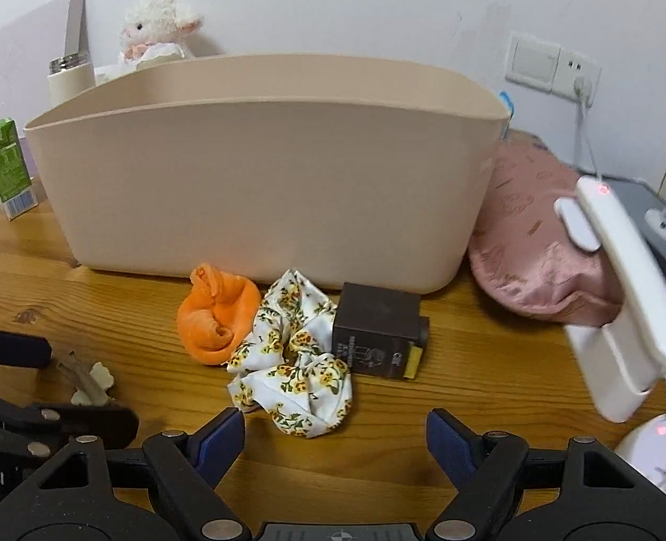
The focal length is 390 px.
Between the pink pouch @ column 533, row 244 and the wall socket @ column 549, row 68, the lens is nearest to the pink pouch.
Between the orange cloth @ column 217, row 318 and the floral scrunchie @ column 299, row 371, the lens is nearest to the floral scrunchie.
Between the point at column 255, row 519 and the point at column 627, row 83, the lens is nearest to the point at column 255, row 519.
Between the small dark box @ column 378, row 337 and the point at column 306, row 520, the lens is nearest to the point at column 306, row 520.
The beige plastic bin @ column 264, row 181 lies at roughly 18.4 cm from the camera.
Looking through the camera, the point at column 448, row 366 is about 19.8 cm away.
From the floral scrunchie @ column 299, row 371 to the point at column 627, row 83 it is 76.2 cm.
